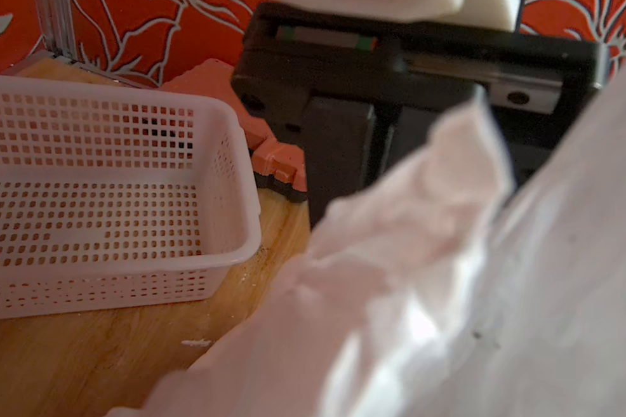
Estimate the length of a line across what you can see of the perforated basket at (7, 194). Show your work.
Physical size ≈ 25.0 cm
Edge pixels: (1, 77), (1, 317)
Apparent size = 317 - 77 = 240 px
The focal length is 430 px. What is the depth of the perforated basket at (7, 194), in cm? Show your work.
Distance = focal length · physical size / apparent size = 430 · 25.0 / 240 = 44.8 cm
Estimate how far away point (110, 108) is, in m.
0.512
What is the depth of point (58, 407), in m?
0.361
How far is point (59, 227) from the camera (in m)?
0.478
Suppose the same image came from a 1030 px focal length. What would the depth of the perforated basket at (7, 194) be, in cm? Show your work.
Distance = focal length · physical size / apparent size = 1030 · 25.0 / 240 = 107.3 cm
